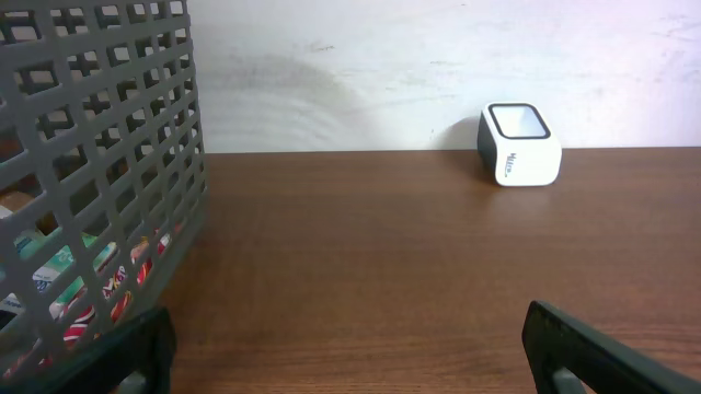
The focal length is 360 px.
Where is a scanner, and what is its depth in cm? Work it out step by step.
Position in the image: (519, 145)
Endpoints: (477, 144), (560, 144)
Apparent span = 560 − 477 = 83 px
Real span ≈ 12.2 cm
Depth = focal length × real span ÷ apparent span = 360 × 12.2 ÷ 83 = 52.9 cm
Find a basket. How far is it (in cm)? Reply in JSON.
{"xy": [99, 164], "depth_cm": 22.1}
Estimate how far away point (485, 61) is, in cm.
56.5
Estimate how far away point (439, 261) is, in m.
0.374
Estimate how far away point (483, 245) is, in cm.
39.6
